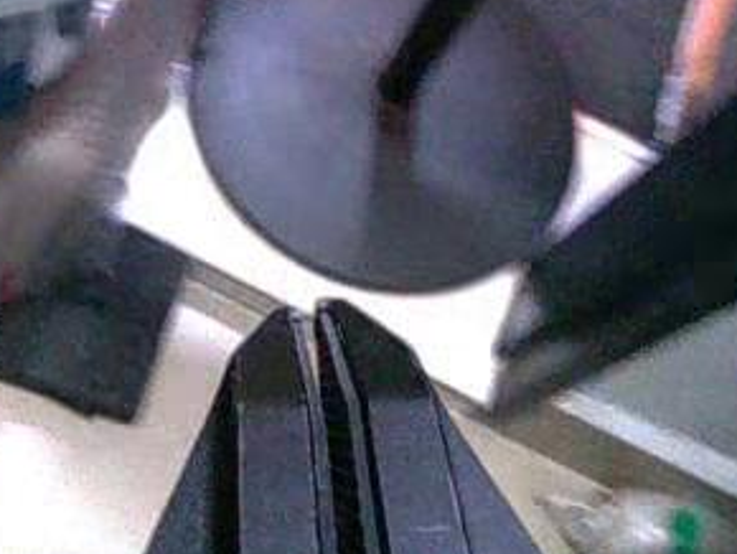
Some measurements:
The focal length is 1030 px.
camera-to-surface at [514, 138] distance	88.4 cm
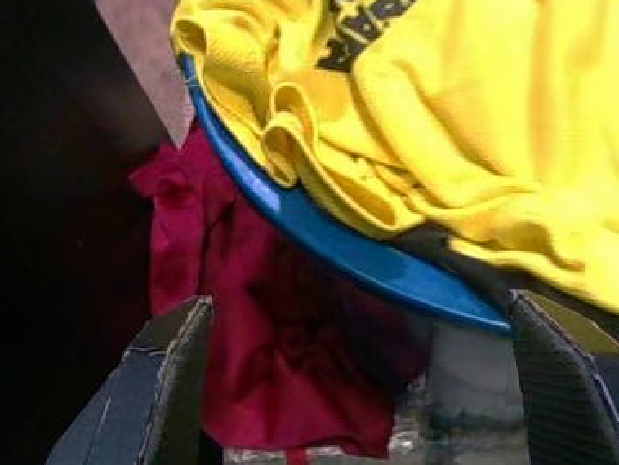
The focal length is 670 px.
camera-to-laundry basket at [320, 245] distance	21.9 cm
